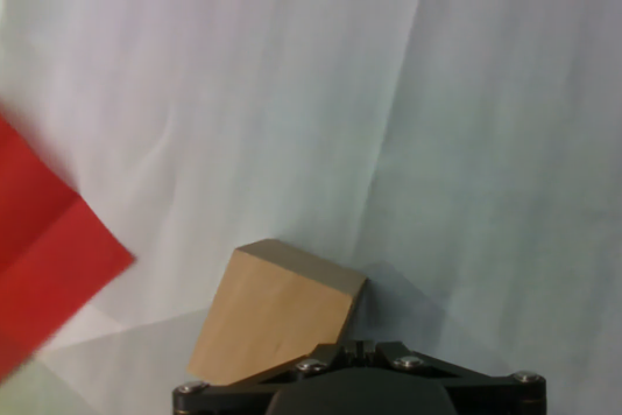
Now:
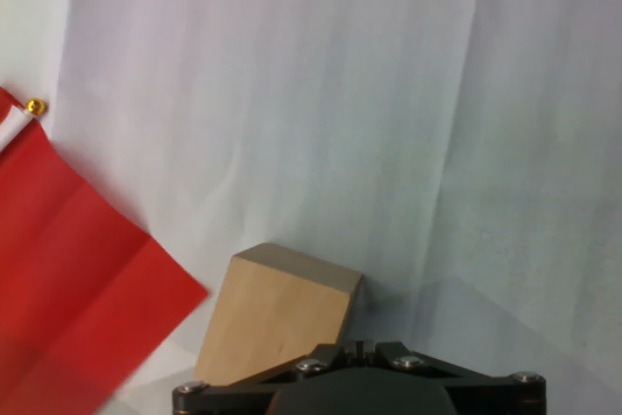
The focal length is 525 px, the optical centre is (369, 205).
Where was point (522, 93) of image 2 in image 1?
[466, 80]
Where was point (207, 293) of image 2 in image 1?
[134, 258]
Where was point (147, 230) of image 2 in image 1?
[76, 189]
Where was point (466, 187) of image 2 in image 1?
[403, 171]
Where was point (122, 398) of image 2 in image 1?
[40, 360]
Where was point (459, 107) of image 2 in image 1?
[402, 89]
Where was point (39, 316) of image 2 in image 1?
out of view
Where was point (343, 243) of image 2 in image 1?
[273, 218]
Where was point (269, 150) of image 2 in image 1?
[206, 118]
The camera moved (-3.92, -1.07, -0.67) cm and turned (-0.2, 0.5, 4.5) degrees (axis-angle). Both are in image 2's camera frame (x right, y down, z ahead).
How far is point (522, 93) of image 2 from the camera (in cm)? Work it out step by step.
Same point in image 1: (466, 80)
Lens distortion: small
With the camera's turn undone = (466, 80) rotated by (0.2, -0.5, -4.5) degrees = (451, 71)
Disparity in x = 451 - 522 = -71 px
Pixels from centre = 451 - 369 = 82 px
Depth = (focal length × move right - pixels from centre × move ahead) / disparity = (525 × (-3.92) - 82 × (-0.67)) / (-71) = (-2058 - (-54.94)) / (-71) = -2003.06 / (-71) = 28.2 cm
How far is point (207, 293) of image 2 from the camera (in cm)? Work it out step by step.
Same point in image 1: (134, 258)
Lens distortion: small
With the camera's turn undone = (134, 258) rotated by (0.2, -0.5, -4.5) degrees = (133, 275)
Disparity in x = 133 - 207 = -74 px
Pixels from centre = 133 - 369 = -236 px
Depth = (focal length × move right - pixels from centre × move ahead) / disparity = (525 × (-3.92) - (-236) × (-0.67)) / (-74) = (-2058 - 158.12) / (-74) = -2216.12 / (-74) = 29.9 cm
